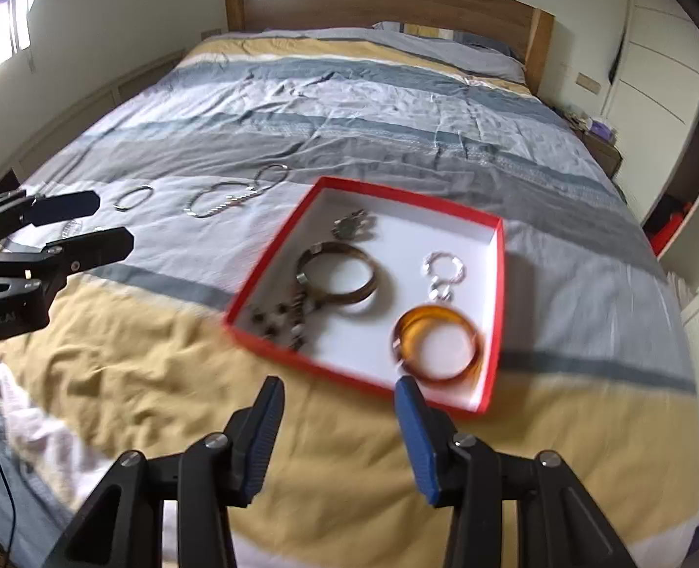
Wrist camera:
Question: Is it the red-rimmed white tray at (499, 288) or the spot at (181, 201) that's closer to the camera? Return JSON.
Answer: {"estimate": "red-rimmed white tray at (499, 288)"}

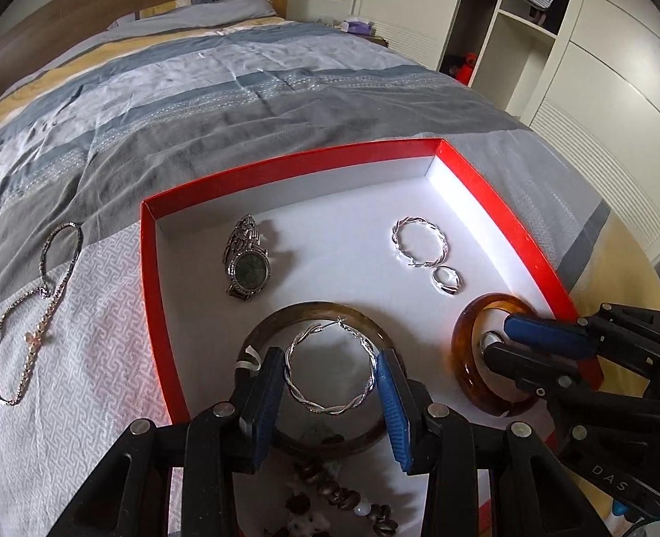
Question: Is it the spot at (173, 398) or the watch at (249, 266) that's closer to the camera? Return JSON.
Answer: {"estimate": "spot at (173, 398)"}

